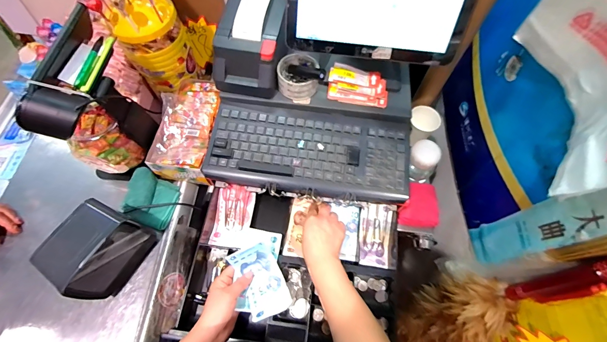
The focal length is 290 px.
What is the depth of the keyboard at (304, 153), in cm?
57.2
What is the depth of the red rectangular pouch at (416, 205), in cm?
64.2
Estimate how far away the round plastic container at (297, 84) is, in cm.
59.5
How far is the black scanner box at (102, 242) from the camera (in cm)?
53.9
